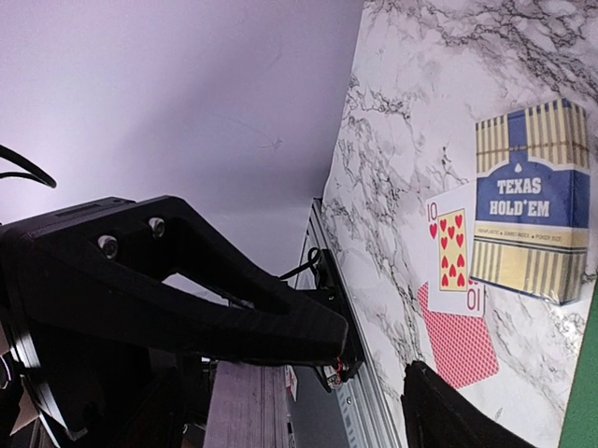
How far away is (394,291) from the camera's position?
0.932ft

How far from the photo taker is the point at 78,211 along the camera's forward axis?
0.093 m

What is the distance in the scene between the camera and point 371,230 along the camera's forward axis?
343mm

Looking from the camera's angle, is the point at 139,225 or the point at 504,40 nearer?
the point at 139,225

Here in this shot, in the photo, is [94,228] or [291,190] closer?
[94,228]

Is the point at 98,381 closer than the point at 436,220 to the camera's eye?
Yes

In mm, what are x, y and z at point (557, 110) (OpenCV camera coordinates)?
(117, -49, 102)

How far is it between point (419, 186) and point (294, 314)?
213 millimetres

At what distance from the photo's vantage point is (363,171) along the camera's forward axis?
1.214 feet

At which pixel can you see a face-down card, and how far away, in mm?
(462, 346), 184 mm

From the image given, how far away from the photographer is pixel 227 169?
0.530 metres

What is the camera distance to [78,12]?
327 mm

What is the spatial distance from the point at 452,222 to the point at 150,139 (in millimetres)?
456

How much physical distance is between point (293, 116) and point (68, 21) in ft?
1.277

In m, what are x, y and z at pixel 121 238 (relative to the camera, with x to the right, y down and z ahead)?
(-0.045, 0.004, 0.077)

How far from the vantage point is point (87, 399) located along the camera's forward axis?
0.262 ft

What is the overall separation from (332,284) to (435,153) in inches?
10.11

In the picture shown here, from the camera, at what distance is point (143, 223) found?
88mm
